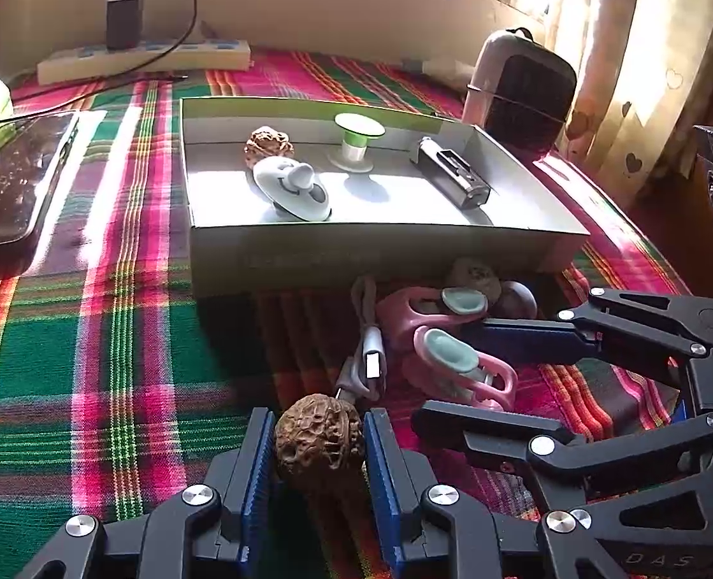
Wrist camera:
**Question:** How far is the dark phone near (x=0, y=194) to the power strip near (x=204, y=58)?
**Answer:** That's roughly 30.0 centimeters.

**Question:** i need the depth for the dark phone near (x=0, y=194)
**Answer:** I'd estimate 14.9 centimeters.

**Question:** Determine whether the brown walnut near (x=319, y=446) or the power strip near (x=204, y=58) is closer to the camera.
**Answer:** The closer one is the brown walnut.

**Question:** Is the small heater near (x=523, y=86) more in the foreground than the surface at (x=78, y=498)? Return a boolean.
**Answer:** false

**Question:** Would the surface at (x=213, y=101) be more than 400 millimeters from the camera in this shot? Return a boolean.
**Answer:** false

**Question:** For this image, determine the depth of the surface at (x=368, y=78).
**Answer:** Estimated at 48.7 centimeters.

